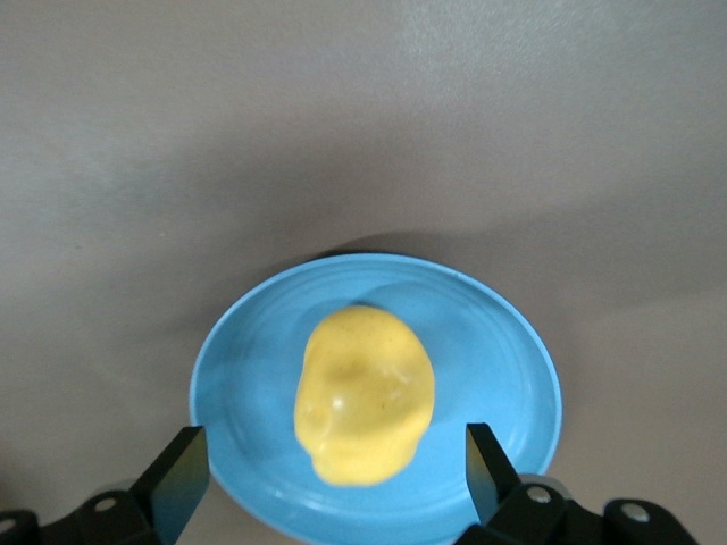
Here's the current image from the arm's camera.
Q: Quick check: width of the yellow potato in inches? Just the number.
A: 2.5
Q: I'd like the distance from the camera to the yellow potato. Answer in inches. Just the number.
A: 7.7
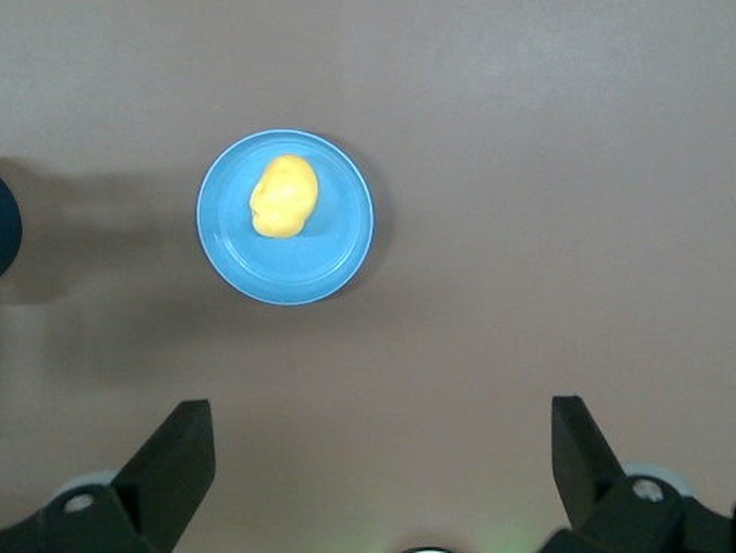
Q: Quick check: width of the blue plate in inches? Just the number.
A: 7.8
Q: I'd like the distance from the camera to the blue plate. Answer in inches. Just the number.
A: 26.2
